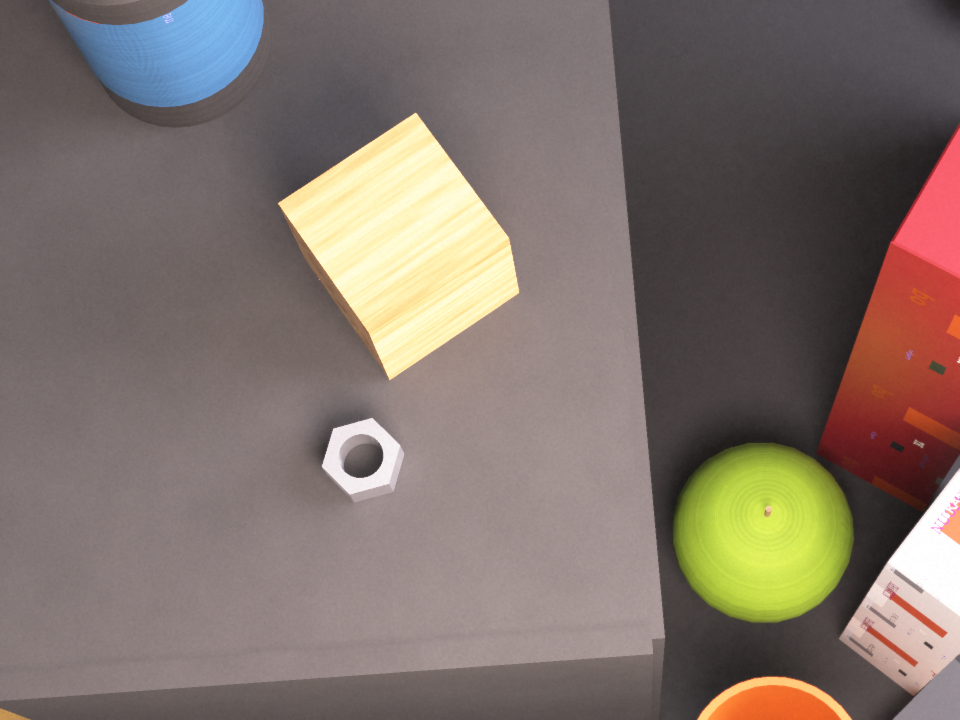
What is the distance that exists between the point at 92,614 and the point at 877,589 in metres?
0.312

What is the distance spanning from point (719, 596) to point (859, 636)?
6.1 cm

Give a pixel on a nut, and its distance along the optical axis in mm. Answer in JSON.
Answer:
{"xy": [355, 438], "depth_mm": 535}

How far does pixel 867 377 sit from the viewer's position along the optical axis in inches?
28.81

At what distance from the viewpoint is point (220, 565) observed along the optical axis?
535 millimetres

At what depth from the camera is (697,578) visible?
0.803 metres

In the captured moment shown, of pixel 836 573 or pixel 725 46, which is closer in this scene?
pixel 836 573

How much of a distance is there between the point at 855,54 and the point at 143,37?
0.485 meters

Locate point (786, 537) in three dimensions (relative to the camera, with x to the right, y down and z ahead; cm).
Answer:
(12.4, 7.2, 78.5)

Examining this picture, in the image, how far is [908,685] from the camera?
81.8cm

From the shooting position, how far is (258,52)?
0.567 metres

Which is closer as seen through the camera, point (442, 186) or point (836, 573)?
point (442, 186)

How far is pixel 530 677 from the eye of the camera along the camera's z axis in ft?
1.796

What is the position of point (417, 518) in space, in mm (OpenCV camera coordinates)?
(-17, 44, 535)

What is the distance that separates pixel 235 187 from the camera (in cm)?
56.8

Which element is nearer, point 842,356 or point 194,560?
point 194,560

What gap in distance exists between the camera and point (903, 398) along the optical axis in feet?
2.396

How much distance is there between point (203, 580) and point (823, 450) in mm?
391
